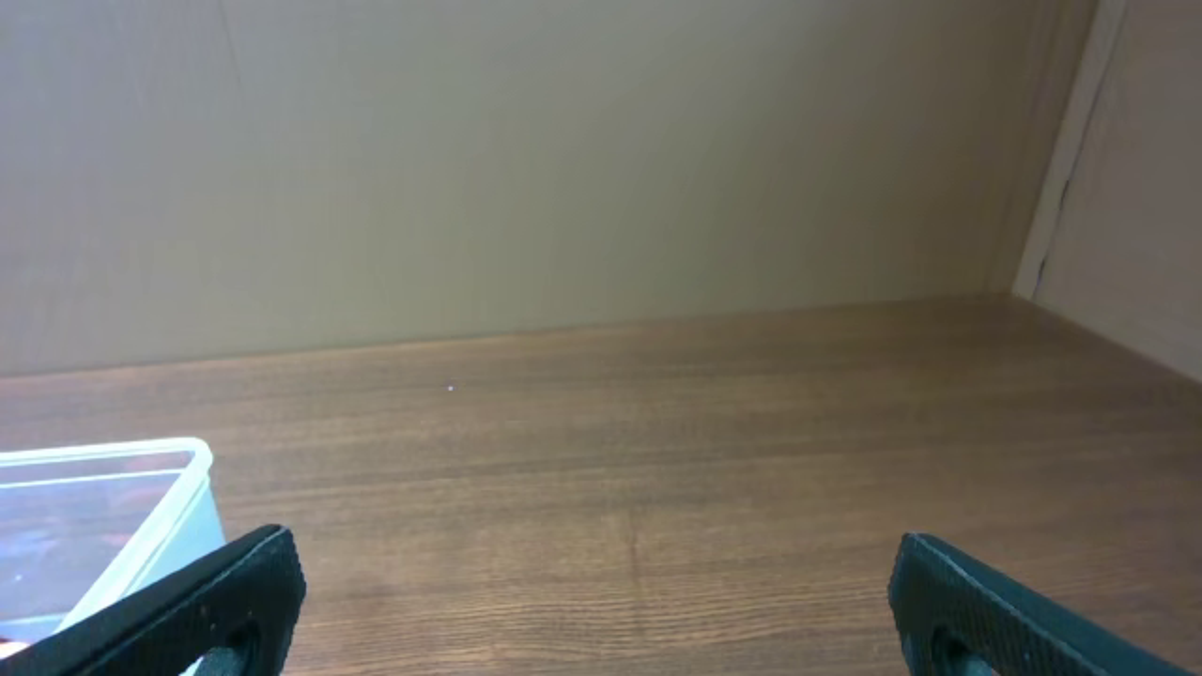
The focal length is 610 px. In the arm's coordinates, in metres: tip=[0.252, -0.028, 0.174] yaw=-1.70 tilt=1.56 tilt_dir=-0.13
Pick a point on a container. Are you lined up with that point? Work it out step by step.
Container: pixel (109, 522)
Going straight down, the gripper lands: below the picture
Gap right in the picture ~ -0.253 m
Gap up in the picture ~ 0.164 m
Picture right, in the arm's axes = (cos(yaw), sin(yaw)) = (cos(-1.70), sin(-1.70)) = (-0.129, -0.992)
Picture up, in the arm's axes = (-sin(yaw), cos(yaw)) = (0.992, -0.129)
Move = gap right * picture right + gap up * picture up = -0.253 * (-0.129, -0.992) + 0.164 * (0.992, -0.129) = (0.195, 0.230) m
Target = tip + move = (0.252, -0.028) + (0.195, 0.230) = (0.447, 0.202) m
Length of the move = sqrt(0.195**2 + 0.230**2) = 0.302 m
Lined up (within 0.02 m)? 0.302 >= 0.02, so no
